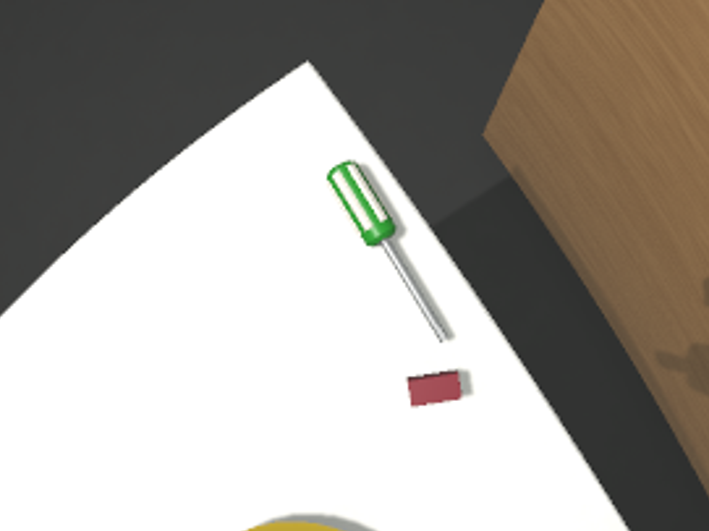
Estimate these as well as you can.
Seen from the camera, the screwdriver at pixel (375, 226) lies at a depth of 39.5 centimeters.
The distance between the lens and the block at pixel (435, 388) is 38.9 centimeters.
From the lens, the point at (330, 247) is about 42.2 centimeters away.
